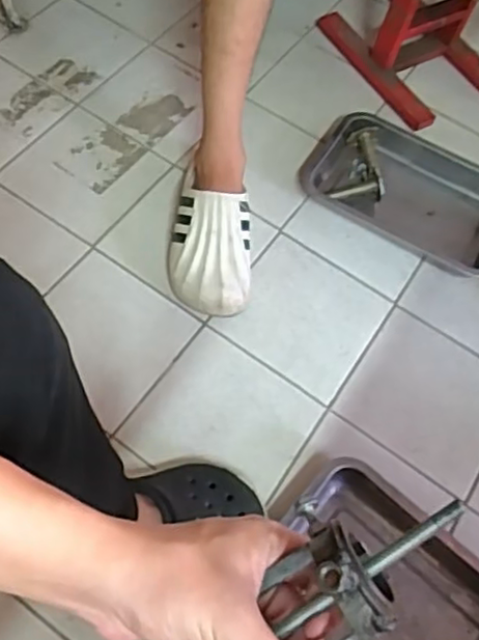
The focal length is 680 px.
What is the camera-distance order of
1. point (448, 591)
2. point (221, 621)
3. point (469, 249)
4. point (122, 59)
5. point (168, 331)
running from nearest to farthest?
point (221, 621), point (448, 591), point (168, 331), point (469, 249), point (122, 59)

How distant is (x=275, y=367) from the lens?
906 mm

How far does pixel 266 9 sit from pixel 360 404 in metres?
0.511

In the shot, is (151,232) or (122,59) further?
(122,59)

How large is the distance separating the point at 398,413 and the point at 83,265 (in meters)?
0.471

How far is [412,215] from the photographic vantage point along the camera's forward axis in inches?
40.42

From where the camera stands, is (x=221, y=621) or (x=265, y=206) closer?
(x=221, y=621)

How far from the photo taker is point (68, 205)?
3.222ft

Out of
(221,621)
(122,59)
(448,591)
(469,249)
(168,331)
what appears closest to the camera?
(221,621)

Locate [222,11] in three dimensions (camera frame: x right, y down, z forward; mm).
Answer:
(-21, -367, 784)

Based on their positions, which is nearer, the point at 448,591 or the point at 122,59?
the point at 448,591

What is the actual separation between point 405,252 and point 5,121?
2.106 feet

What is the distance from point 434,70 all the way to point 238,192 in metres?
0.492

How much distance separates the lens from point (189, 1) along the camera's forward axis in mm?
1178

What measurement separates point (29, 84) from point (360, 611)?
996 mm

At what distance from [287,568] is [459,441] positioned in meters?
0.591

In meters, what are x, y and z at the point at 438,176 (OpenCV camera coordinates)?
(0.309, -0.225, 1.061)

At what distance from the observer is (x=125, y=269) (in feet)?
3.105

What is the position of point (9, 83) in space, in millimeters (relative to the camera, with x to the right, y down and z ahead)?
(-373, -384, 1061)

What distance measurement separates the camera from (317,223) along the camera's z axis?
1005 mm

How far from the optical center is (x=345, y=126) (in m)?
1.040

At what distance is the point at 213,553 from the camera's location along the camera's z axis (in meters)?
0.317

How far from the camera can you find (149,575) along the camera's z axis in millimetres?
301
